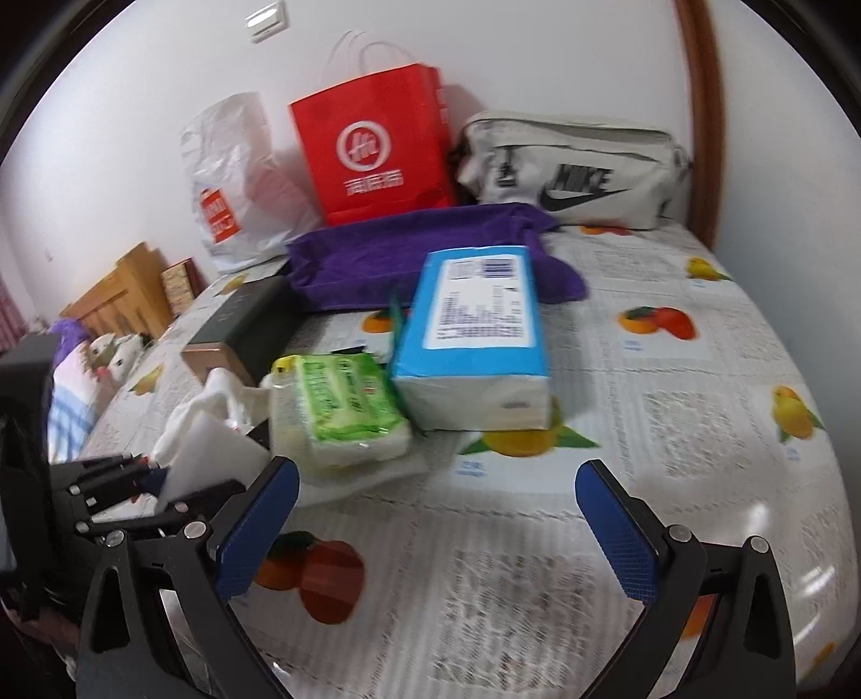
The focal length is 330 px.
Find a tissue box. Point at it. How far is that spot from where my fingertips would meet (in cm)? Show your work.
Where the fingertips would meet: at (440, 457), depth ≈ 12.9 cm
Tissue box: at (471, 362), depth ≈ 18.4 cm
Forward = object depth − fingertip depth = 18.4 − 12.9 = 5.5 cm
Right of the fingertips ≈ 1.8 cm
Down from the fingertips ≈ -3.8 cm
Distance = √(forward² + right² + down²) = √(5.5² + 1.8² + (-3.8)²) = 6.9 cm
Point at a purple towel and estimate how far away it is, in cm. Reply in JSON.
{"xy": [345, 268], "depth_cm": 43.3}
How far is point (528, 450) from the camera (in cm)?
19.7
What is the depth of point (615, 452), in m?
0.183
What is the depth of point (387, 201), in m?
0.487
